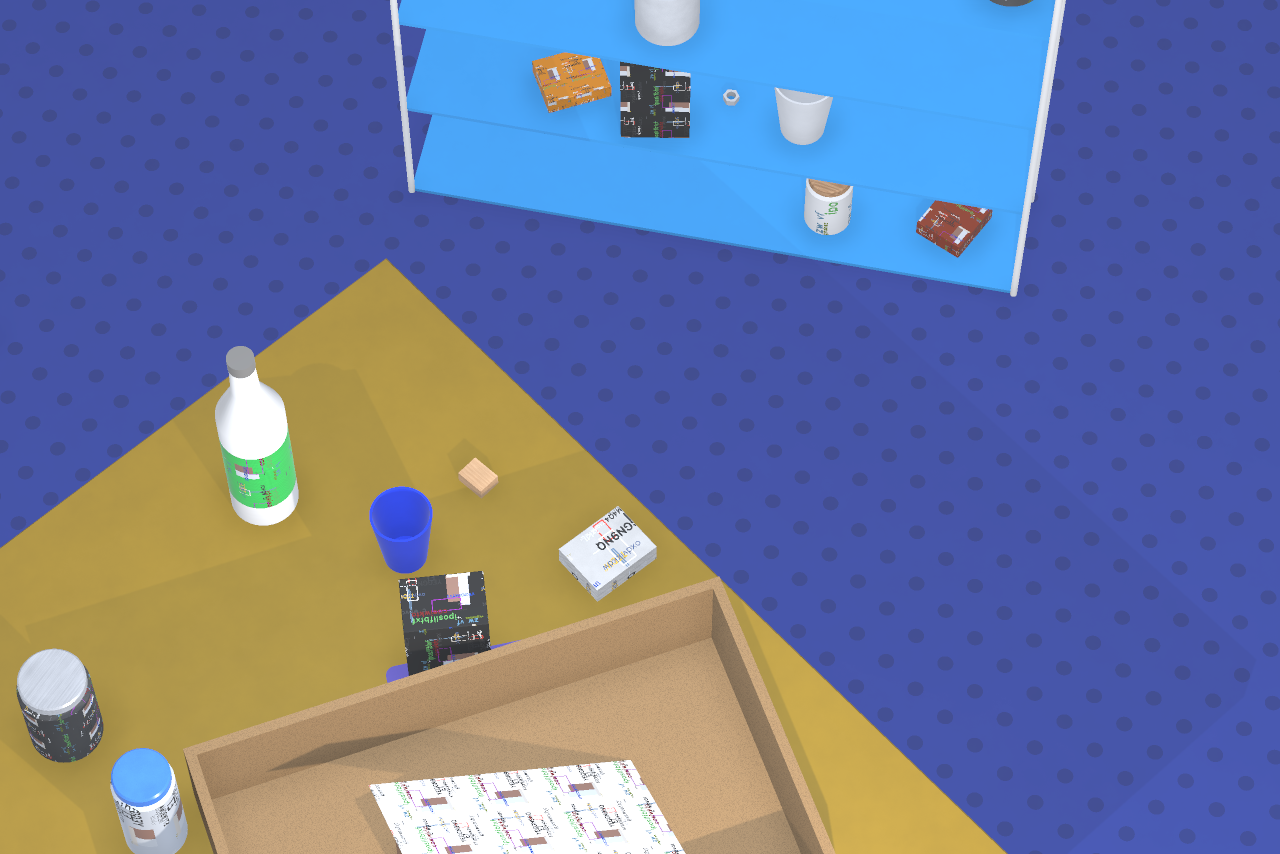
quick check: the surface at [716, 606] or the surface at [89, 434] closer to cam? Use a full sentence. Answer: Weighing the surface at [716, 606] against the surface at [89, 434] for camera distance, the nearer is the surface at [716, 606].
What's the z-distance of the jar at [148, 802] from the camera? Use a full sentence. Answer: The distance between the camera and the jar at [148, 802] comes out to 3.94 metres.
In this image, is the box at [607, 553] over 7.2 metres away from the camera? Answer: no
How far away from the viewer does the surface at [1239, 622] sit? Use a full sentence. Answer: The surface at [1239, 622] sits 5.04 metres from the camera.
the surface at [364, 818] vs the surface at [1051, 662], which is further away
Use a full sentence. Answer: As for the surface at [364, 818] and the surface at [1051, 662], the farther away is the surface at [1051, 662].
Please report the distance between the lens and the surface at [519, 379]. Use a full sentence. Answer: The camera sees the surface at [519, 379] at a depth of 5.23 metres.
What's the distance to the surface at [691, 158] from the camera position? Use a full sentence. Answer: In camera coordinates, the surface at [691, 158] has a depth of 5.17 metres.
